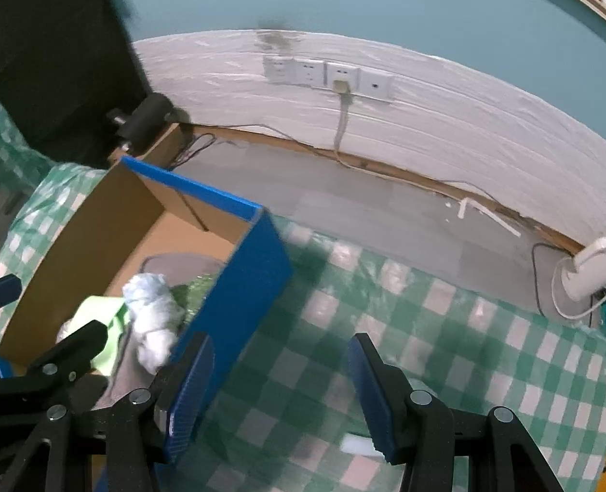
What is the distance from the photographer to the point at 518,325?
0.897 ft

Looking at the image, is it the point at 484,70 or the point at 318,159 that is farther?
the point at 318,159

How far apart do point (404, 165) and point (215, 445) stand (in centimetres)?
82.7

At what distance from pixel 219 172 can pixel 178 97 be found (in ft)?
1.109

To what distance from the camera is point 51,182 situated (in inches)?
16.95

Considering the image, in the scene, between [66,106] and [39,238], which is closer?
[39,238]

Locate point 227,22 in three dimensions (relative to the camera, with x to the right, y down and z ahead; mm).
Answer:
(-182, -590, 596)

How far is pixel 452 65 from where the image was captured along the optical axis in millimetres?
503

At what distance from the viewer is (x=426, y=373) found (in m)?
0.274

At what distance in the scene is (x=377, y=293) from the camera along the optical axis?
12.10 inches

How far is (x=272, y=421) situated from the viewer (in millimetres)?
250

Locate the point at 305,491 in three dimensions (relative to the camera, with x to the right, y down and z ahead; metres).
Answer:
(0.008, 0.240, 0.218)

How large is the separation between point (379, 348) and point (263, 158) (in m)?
0.777

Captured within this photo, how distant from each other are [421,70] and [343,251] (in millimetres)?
519

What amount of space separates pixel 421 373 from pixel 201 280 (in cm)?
24.6

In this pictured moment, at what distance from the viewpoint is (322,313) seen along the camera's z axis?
11.85 inches

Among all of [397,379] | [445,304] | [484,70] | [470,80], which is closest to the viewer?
[397,379]

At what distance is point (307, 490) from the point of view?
0.718 feet

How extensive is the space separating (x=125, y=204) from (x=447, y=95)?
0.686 m

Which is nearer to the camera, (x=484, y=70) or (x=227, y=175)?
(x=484, y=70)

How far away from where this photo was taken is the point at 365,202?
829 mm

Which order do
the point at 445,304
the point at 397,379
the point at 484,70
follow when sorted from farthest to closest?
1. the point at 484,70
2. the point at 445,304
3. the point at 397,379

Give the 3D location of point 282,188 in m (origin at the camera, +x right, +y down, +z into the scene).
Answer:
(-0.059, -0.171, 0.870)
